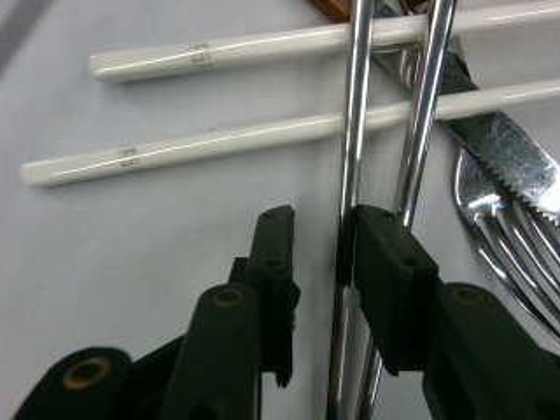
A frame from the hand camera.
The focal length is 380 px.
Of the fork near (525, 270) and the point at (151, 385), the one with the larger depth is the fork near (525, 270).
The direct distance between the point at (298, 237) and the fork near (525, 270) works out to 7.0 cm.
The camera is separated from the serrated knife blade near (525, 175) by 10.8 cm.
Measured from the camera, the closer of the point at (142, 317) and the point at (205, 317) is the point at (205, 317).
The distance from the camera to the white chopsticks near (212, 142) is 11.0 cm.
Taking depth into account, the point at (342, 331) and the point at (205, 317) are 5.4 cm apart.
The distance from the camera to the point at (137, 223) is 11.4 cm.
